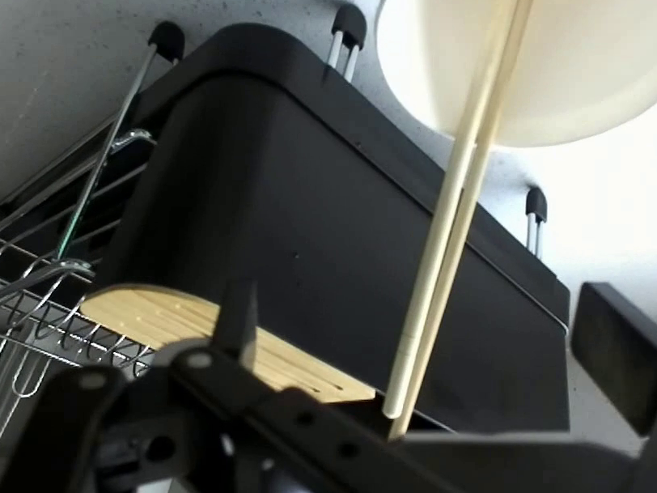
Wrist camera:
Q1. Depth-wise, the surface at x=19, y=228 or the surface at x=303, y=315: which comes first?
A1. the surface at x=303, y=315

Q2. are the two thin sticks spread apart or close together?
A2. close together

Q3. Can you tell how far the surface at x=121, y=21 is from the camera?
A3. 13.5 in

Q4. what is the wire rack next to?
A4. the wire rack is next to the big black container.

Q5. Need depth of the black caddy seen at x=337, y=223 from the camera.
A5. 9.9 in

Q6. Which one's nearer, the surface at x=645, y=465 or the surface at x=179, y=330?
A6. the surface at x=645, y=465

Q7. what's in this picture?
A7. a close view from a robot gripper of a black bin-like container with a light wooden piece at one end, a wire rack, a pair of thin pale sticks and a whitish round item.

